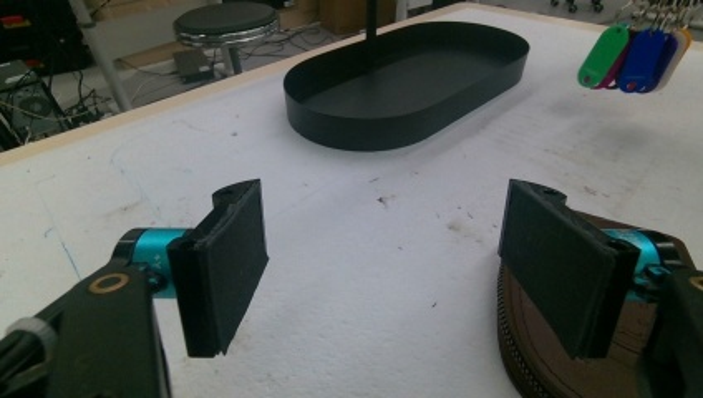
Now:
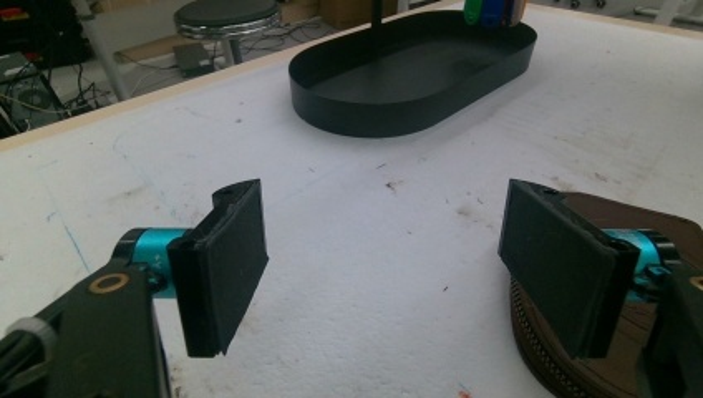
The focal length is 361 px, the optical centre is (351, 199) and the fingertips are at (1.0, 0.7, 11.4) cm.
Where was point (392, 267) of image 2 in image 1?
[382, 283]
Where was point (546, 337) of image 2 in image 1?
[528, 355]
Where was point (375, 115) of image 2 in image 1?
[368, 129]
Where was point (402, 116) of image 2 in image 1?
[395, 129]
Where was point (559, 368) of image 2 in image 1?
[537, 381]
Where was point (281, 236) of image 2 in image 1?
[274, 251]
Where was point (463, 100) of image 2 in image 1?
[456, 112]
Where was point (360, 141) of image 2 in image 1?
[354, 155]
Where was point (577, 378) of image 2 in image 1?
[552, 391]
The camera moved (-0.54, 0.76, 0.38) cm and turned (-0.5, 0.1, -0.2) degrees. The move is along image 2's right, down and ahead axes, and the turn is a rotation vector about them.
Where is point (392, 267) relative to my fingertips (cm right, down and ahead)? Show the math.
Match in image 1: (382, 283)
Lens distortion: small
Corrected for the turn = (382, 283) rotated by (0.5, -0.1, 0.2) degrees = (381, 280)
Disparity in y = 280 - 267 = 13 px
Pixels from centre = 280 - 199 = 81 px
Depth = (focal length × move down - pixels from centre × move ahead) / disparity = (361 × 0.76 - 81 × 0.38) / 13 = (274.36 - 30.78) / 13 = 243.58 / 13 = 18.7 cm
Right of the camera = (x - centre x) × depth / focal length = (392 - 351) × 18.7 / 361 = 2.1 cm
Down from the camera = (y - centre y) × depth / focal length = (267 - 199) × 18.7 / 361 = 3.5 cm
From the fingertips = (right, down, depth) - fingertips = (2.1, 3.5, 18.7) - (1.0, 0.7, 11.4) = (1.1, 2.8, 7.3) cm
Between the fingers? no
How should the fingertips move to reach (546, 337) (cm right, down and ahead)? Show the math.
Match in image 1: (528, 355)
Lens distortion: small
Corrected for the turn = (528, 355) rotated by (0.5, -0.1, 0.2) degrees = (526, 352)
Disparity in x = 526 - 546 = -20 px
Pixels from centre = 526 - 351 = 175 px
Depth = (focal length × move right - pixels from centre × move ahead) / disparity = (361 × (-0.54) - 175 × 0.38) / (-20) = (-194.94 - 66.5) / (-20) = -261.44 / (-20) = 13.1 cm
Right of the camera = (x - centre x) × depth / focal length = (546 - 351) × 13.1 / 361 = 7.1 cm
Down from the camera = (y - centre y) × depth / focal length = (337 - 199) × 13.1 / 361 = 5.0 cm
From the fingertips = (right, down, depth) - fingertips = (7.1, 5.0, 13.1) - (1.0, 0.7, 11.4) = (6.1, 4.3, 1.7) cm
Between the fingers? no
